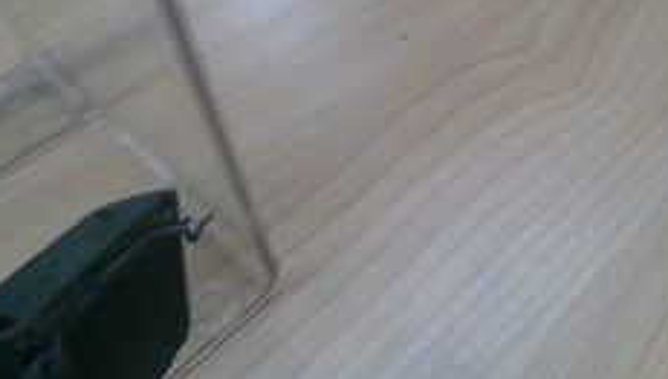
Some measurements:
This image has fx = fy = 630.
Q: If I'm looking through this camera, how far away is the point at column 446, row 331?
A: 17.0 centimetres
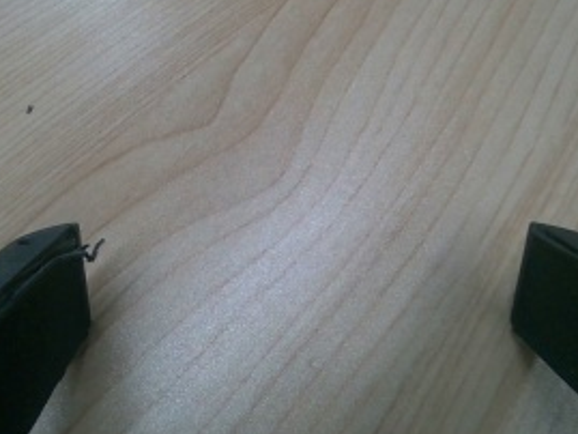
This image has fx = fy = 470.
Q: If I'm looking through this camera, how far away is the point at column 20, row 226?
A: 10.3 centimetres
